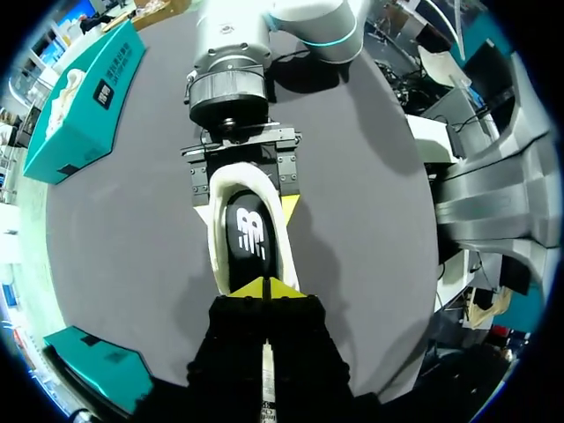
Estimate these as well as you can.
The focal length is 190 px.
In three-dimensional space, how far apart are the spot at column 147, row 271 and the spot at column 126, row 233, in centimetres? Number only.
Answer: 7.5
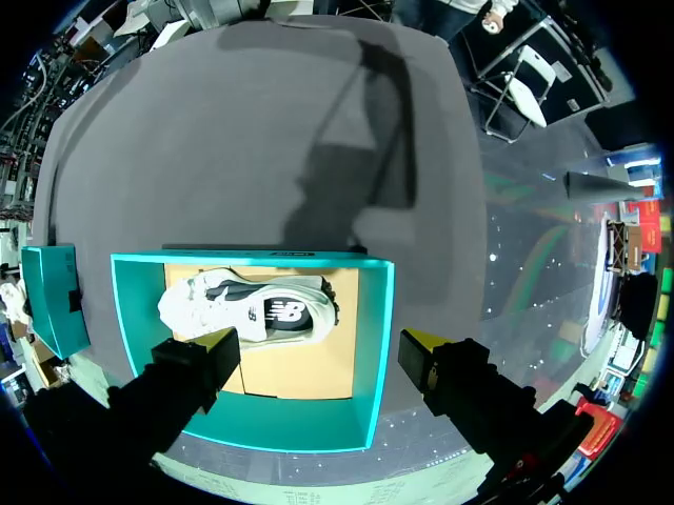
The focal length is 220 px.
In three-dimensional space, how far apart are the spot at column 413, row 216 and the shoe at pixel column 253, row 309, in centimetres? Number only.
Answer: 29.8
